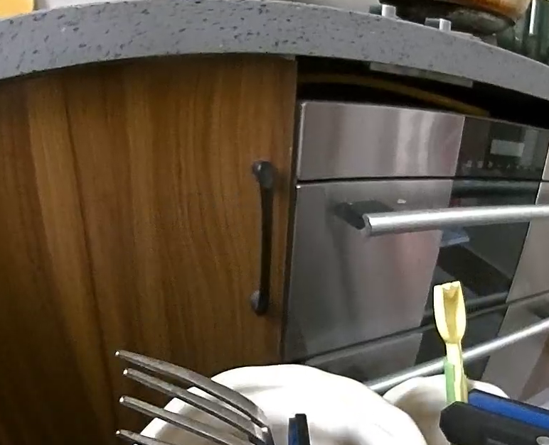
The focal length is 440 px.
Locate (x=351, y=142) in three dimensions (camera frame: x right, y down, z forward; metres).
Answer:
(0.071, -0.077, 0.404)

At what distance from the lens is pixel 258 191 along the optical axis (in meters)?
0.384

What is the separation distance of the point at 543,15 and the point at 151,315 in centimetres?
116.0

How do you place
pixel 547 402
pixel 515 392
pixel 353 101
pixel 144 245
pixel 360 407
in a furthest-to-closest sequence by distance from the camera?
pixel 547 402
pixel 515 392
pixel 353 101
pixel 144 245
pixel 360 407

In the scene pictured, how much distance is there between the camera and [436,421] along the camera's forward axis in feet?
0.566

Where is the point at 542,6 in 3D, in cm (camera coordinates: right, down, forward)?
(67.4, -61.9, 89.5)

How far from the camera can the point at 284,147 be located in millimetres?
379

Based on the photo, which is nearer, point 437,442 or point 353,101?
point 437,442

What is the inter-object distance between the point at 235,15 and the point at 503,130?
14.14 inches

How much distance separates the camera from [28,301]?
0.328m

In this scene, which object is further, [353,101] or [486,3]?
[486,3]

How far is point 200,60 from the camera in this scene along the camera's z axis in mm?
322

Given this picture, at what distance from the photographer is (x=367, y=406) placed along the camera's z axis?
0.405ft

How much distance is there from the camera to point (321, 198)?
413 mm

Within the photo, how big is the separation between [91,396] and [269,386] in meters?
0.332

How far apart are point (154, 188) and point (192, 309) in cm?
12.4

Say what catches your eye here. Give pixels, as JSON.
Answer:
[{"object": "metal fork", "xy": [269, 443]}]

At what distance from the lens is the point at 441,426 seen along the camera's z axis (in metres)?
0.157
